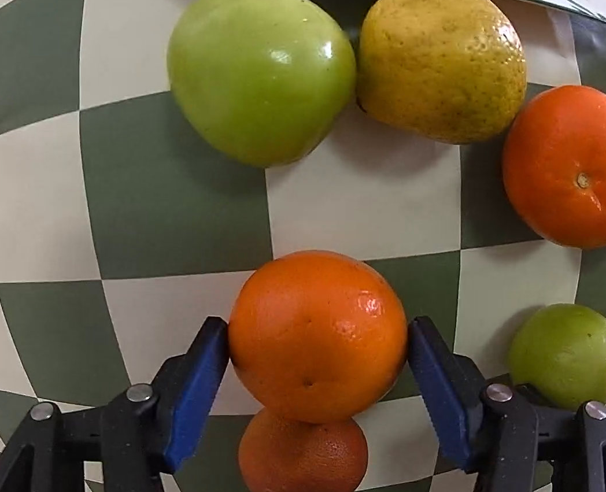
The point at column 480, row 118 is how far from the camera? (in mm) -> The depth is 84 mm.
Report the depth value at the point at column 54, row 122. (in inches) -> That's 5 in.
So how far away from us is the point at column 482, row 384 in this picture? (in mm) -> 80 mm, roughly.
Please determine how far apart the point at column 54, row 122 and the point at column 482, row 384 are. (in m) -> Roughly 0.18 m.
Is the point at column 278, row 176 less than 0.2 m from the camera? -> yes
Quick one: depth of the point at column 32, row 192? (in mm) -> I'd estimate 127 mm.
